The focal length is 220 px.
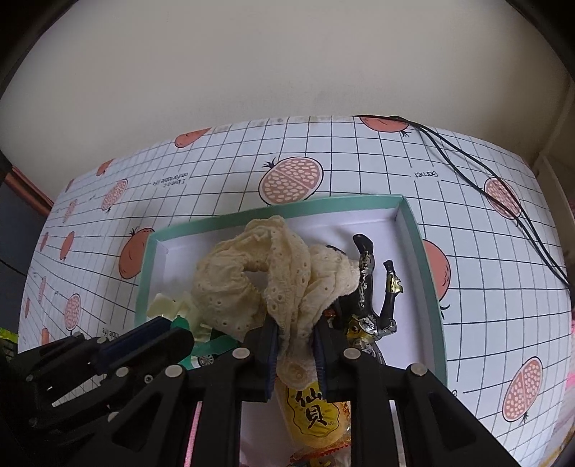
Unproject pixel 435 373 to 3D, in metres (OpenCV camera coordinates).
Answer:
(0.095, 0.079, 0.107)

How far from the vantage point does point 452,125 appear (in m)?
0.244

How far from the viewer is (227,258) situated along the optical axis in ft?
0.437

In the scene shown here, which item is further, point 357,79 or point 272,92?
point 272,92

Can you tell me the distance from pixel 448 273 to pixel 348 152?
161 millimetres

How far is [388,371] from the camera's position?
0.228 feet

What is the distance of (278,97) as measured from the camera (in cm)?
28.5

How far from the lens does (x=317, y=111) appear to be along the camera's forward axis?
0.300m

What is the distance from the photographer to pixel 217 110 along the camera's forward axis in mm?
311

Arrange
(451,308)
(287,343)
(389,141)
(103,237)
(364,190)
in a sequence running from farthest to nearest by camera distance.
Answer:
(103,237), (389,141), (364,190), (451,308), (287,343)

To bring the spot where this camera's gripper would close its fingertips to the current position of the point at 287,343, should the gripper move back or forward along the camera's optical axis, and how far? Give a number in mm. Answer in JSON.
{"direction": "back", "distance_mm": 25}

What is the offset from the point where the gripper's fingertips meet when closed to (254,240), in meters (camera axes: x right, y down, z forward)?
(-0.023, -0.044, 0.003)

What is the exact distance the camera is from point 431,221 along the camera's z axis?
0.171 meters

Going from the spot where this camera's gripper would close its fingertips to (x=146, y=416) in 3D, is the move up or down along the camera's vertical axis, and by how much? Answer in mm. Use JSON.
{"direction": "down", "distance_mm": 16}

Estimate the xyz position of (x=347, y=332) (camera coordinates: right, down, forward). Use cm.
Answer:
(3.3, 4.8, 12.3)

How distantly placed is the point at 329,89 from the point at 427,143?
0.533 feet

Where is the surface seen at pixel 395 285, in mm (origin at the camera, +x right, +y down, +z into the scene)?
(64, 20, 124)

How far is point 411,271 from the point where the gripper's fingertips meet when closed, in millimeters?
96

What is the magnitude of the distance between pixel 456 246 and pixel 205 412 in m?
0.211

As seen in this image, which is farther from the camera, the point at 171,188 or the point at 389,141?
the point at 171,188

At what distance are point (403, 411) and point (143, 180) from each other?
0.392 m

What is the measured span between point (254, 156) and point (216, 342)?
205 mm

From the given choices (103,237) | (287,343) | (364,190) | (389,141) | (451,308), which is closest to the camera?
(287,343)

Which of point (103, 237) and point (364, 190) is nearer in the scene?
point (364, 190)

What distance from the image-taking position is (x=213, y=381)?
0.204ft

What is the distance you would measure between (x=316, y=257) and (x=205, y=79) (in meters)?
0.348

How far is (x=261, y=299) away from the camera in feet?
0.397
